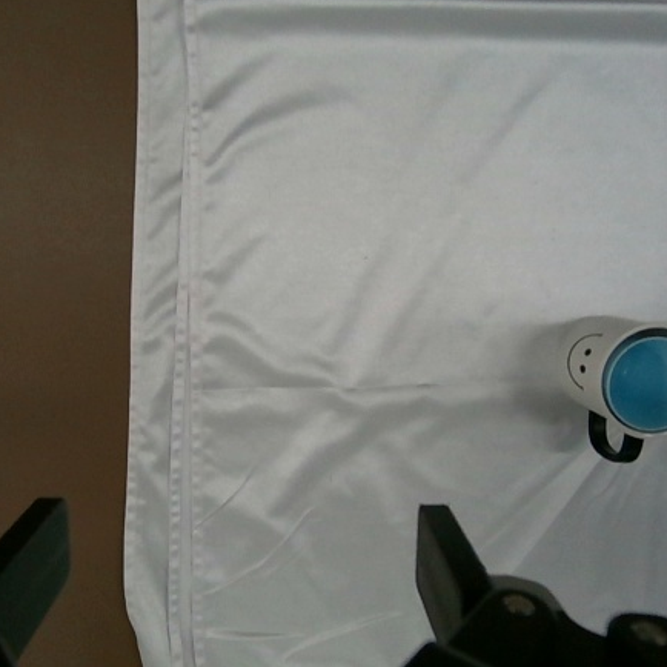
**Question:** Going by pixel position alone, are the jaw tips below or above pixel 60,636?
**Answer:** above

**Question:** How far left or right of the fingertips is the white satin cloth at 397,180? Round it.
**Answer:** 0.12m right

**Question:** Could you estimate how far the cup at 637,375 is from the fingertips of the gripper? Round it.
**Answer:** about 0.43m

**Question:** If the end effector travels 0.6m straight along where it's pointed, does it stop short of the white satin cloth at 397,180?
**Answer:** no

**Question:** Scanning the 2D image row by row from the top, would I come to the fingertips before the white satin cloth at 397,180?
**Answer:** no

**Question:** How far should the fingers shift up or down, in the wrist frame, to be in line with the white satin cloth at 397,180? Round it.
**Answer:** 0.14m up

